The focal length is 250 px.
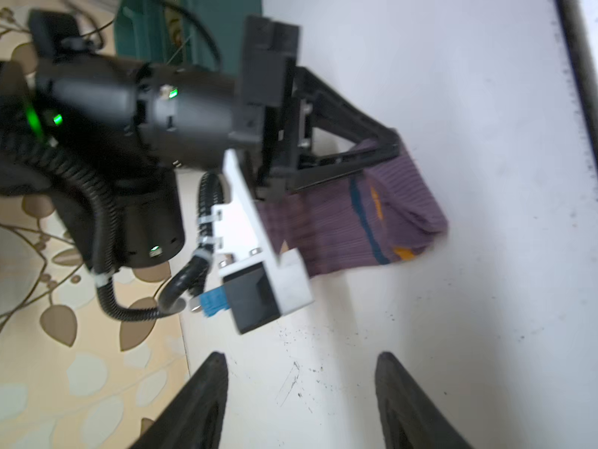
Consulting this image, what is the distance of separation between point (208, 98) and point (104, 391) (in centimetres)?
67.0

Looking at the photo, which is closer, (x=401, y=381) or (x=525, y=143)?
(x=401, y=381)

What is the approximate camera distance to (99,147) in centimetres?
14.2

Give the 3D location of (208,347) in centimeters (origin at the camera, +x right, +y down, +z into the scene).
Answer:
(-17.9, 22.8, 50.0)

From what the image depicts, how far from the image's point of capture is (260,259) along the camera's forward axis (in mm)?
134

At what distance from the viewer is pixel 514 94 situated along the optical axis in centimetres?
13.1

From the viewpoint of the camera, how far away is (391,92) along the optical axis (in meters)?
0.178

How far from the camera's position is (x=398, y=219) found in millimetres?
170

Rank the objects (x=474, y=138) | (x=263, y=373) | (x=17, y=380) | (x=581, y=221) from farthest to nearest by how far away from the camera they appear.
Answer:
1. (x=17, y=380)
2. (x=263, y=373)
3. (x=474, y=138)
4. (x=581, y=221)

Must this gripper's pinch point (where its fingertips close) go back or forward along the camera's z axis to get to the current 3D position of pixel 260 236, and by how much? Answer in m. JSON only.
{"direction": "forward", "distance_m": 0.041}

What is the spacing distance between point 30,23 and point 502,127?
0.249 meters

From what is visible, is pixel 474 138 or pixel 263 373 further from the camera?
pixel 263 373

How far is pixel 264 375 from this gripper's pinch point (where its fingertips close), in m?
0.307

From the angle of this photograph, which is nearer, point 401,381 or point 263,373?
point 401,381

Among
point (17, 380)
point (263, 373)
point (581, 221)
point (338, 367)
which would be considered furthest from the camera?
point (17, 380)

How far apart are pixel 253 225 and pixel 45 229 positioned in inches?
24.63

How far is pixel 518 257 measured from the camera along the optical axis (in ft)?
0.454

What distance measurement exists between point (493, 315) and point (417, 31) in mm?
174

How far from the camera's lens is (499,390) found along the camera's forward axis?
0.152 meters

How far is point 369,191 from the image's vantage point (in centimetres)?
18.2

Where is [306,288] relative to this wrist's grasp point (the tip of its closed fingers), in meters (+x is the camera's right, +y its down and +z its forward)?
(0.003, -0.019, 0.040)

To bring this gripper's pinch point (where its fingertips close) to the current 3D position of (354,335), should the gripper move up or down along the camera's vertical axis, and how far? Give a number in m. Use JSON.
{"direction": "down", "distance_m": 0.044}

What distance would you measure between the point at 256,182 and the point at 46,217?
0.617 m

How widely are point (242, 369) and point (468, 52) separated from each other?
1.478 feet

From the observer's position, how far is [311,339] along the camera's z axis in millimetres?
274

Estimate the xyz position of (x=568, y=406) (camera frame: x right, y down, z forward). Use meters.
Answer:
(0.144, 0.091, 0.131)

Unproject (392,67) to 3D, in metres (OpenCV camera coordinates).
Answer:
(0.066, -0.104, 0.175)
